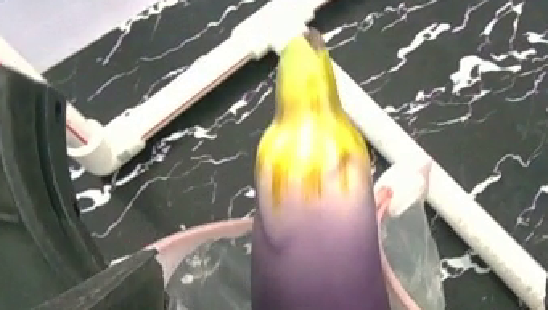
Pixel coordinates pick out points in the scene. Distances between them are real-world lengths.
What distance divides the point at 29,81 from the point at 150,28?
49.2cm

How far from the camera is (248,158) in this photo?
58.0cm

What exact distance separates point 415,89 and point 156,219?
0.772ft

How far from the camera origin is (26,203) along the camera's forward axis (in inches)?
7.42

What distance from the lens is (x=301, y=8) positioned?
1.998 ft

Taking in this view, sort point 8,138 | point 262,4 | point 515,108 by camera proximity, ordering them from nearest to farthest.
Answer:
point 8,138 < point 515,108 < point 262,4

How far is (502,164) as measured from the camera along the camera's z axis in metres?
0.51

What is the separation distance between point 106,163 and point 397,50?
0.852 ft

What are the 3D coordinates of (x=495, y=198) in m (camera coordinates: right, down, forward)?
(0.165, 0.032, 0.501)

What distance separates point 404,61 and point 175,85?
194 millimetres

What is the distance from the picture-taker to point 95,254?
0.719 feet

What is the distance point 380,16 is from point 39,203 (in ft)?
1.53

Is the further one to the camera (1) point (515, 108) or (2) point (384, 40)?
(2) point (384, 40)

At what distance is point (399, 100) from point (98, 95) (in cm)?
27.5

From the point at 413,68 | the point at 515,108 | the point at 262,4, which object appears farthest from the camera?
the point at 262,4

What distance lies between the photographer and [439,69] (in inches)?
22.37

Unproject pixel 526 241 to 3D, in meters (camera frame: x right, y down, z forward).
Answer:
(0.181, 0.062, 0.478)

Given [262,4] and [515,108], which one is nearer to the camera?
[515,108]

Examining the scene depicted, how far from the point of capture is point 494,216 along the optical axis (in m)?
0.49

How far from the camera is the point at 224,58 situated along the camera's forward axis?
60.8cm

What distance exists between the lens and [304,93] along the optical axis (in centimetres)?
16.9

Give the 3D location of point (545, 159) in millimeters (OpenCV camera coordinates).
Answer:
(205, 3, 504)
